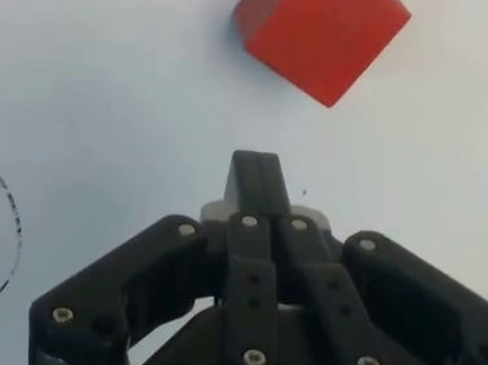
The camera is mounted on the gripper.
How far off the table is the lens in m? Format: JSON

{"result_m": 0.358}

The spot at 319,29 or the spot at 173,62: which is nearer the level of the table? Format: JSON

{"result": "spot at 173,62"}

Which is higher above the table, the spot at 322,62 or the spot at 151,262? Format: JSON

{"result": "spot at 151,262"}

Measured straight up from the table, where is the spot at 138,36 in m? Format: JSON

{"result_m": 0.000}

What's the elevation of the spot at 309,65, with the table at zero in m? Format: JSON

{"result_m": 0.048}

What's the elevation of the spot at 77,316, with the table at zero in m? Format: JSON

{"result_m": 0.244}

